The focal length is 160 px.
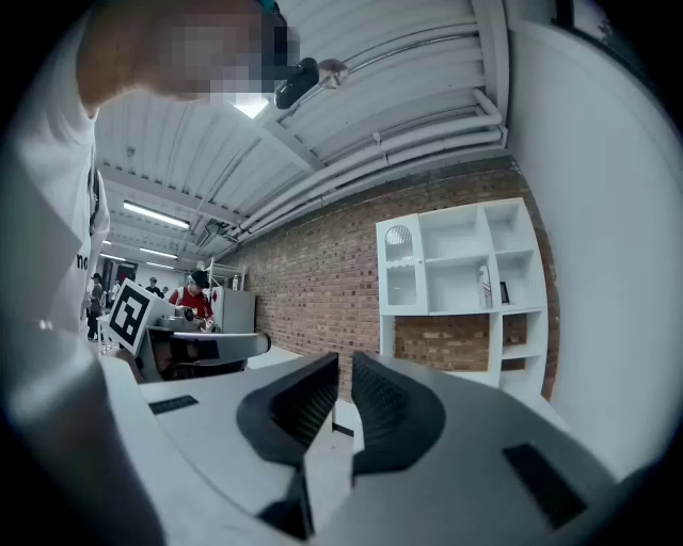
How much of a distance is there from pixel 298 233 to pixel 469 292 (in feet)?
6.534

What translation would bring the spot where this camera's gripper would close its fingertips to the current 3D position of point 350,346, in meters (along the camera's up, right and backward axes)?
(-0.622, 0.055, -1.314)

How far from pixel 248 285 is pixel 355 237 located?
221.0cm

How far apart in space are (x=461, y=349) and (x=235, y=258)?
4.075 meters

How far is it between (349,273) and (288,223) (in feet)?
4.447

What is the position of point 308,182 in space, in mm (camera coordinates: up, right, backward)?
(909, -366, -1482)

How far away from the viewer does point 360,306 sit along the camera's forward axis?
4.728 feet

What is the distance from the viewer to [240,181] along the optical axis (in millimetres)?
1827

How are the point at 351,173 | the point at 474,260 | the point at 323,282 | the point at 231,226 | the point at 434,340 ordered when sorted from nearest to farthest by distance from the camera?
the point at 474,260 → the point at 434,340 → the point at 351,173 → the point at 323,282 → the point at 231,226

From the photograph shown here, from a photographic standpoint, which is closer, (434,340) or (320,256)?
(434,340)

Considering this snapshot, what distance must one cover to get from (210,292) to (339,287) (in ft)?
6.925

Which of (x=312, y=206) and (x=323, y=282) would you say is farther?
(x=312, y=206)

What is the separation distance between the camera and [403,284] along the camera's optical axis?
963 millimetres

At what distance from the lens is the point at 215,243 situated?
3076 millimetres

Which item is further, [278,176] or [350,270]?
[278,176]

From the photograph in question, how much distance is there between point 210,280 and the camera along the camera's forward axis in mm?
2151

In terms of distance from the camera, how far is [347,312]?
149.9cm

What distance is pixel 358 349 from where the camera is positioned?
1.374m

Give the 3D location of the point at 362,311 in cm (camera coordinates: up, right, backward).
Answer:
(-34.7, 15.1, -141.8)

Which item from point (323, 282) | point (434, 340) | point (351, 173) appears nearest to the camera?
point (434, 340)

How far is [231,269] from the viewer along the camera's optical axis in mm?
2579

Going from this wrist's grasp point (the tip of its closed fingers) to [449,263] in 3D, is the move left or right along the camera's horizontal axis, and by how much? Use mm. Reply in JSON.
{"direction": "right", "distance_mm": 692}

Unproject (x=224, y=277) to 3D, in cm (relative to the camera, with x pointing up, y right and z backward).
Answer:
(-9.3, -242.2, -280.7)

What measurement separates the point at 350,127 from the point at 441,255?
1408 mm

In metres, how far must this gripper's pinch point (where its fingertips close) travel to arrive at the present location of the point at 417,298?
0.902

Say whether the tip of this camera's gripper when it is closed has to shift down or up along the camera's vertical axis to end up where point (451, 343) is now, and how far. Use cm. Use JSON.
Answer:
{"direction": "down", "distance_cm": 45.6}

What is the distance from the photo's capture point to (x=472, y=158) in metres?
1.052
